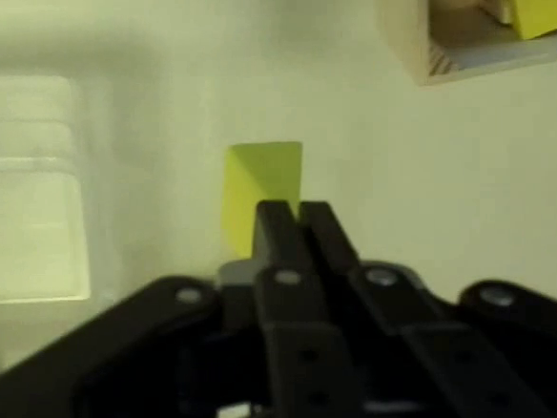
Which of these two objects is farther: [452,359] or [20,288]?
[20,288]

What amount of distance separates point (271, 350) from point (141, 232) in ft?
1.018

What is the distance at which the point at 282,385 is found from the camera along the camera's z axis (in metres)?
0.093

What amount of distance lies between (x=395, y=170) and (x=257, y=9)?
0.125 m

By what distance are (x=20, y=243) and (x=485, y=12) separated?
0.886 ft

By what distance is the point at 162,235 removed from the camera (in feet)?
1.325

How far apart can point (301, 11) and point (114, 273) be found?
190mm

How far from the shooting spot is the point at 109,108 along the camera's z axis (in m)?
0.349

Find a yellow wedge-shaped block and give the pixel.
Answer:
(255, 179)

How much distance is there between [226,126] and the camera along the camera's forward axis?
0.368 metres

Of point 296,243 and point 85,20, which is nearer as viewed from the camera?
point 296,243

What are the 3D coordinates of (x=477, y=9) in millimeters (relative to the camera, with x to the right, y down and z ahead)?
(87, -90, 327)

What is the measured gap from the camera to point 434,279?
0.457 metres

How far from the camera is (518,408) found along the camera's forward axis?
94 mm

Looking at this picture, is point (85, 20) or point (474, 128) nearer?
point (85, 20)

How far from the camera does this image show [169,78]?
346mm

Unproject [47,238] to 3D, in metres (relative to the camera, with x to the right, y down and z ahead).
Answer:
(-0.134, 0.017, 0.391)

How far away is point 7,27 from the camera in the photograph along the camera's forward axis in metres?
0.314
